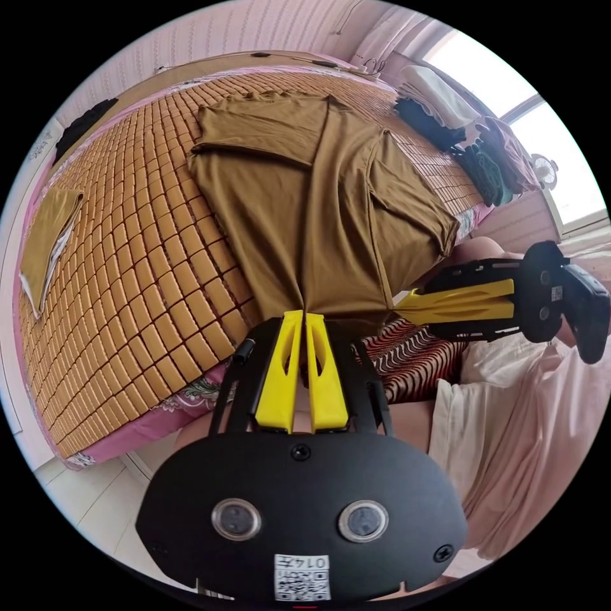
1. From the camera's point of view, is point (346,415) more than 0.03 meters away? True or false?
True
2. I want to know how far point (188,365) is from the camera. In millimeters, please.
167 millimeters
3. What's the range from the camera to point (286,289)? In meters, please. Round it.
0.21 meters
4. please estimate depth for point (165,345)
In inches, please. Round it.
6 inches
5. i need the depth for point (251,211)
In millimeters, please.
199 millimeters
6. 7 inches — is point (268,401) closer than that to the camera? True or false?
True
